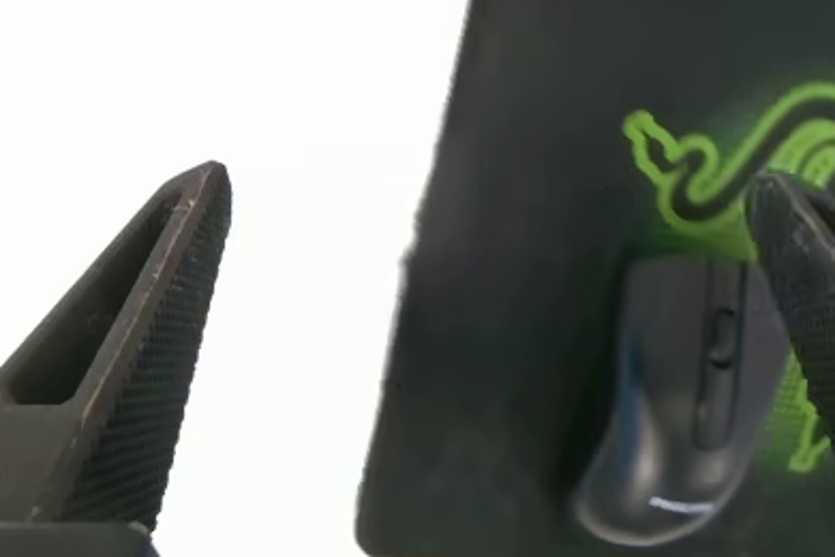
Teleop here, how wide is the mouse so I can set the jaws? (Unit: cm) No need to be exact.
roughly 5 cm
